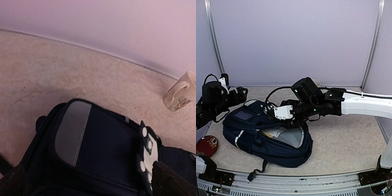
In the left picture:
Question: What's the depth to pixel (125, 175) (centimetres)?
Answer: I'd say 19.7 cm.

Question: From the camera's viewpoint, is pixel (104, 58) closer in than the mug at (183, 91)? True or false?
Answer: False

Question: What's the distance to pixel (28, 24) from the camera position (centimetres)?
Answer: Looks like 42.8 cm.

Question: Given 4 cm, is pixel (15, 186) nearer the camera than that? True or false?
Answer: False

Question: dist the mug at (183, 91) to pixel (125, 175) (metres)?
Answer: That's roughly 0.351 m.

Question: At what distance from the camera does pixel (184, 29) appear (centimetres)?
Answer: Close to 46.6 cm.

